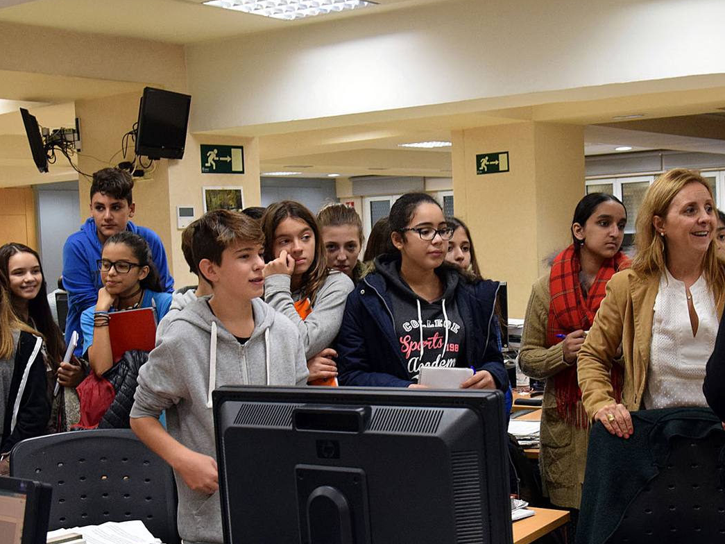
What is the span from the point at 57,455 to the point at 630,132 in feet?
31.0

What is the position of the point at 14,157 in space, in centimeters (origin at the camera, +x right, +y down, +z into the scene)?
(-406, -134, 1124)

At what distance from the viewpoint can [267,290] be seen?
278 centimetres

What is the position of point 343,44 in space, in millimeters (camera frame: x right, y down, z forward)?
(-120, -1391, 6007)

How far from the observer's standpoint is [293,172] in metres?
15.3

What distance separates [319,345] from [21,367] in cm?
128

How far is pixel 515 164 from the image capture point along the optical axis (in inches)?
355

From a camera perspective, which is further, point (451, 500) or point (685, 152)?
point (685, 152)

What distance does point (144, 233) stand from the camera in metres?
4.57

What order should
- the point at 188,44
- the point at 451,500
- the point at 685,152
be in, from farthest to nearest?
1. the point at 685,152
2. the point at 188,44
3. the point at 451,500

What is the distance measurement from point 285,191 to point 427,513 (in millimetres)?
16388

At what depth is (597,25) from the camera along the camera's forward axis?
17.0ft

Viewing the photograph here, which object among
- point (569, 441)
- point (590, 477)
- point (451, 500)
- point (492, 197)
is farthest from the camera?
point (492, 197)

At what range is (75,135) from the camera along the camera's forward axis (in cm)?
673

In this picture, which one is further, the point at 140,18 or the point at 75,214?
the point at 75,214

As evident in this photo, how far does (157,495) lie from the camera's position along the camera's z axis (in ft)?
8.64

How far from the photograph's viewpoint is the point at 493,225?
919cm

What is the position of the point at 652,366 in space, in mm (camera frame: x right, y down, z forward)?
(788, 256, 2710)

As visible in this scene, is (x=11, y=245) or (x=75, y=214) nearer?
(x=11, y=245)

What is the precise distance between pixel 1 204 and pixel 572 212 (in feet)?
30.3

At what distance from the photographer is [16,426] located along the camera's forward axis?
3461 mm

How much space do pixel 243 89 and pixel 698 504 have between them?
4781 mm

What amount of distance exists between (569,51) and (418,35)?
921mm
